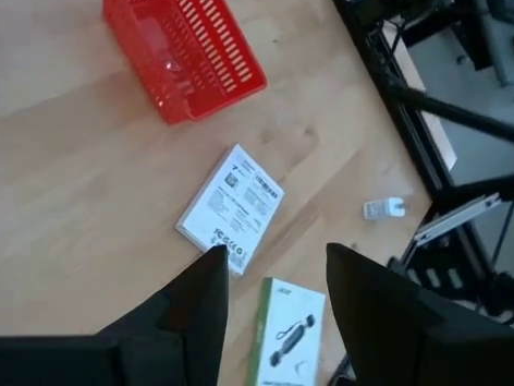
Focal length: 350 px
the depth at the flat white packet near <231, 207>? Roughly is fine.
14 in
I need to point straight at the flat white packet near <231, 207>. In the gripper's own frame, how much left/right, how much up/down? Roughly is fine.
left by 1 in and down by 3 in
